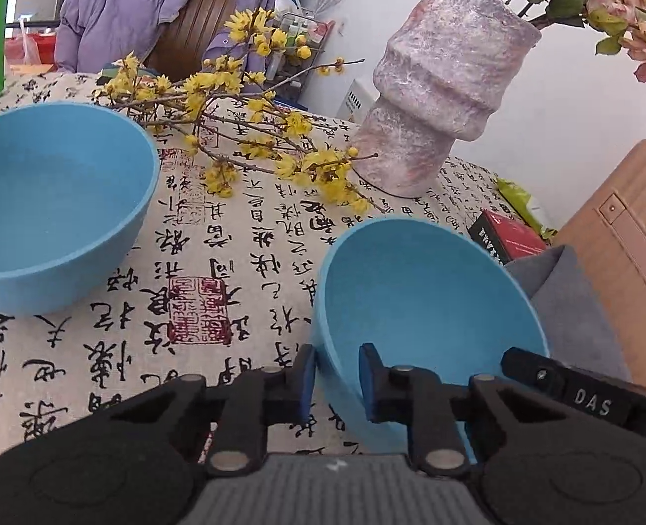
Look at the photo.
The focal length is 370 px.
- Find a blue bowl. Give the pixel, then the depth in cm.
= (429, 308), 22.6 cm
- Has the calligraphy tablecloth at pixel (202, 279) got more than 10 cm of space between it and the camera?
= yes
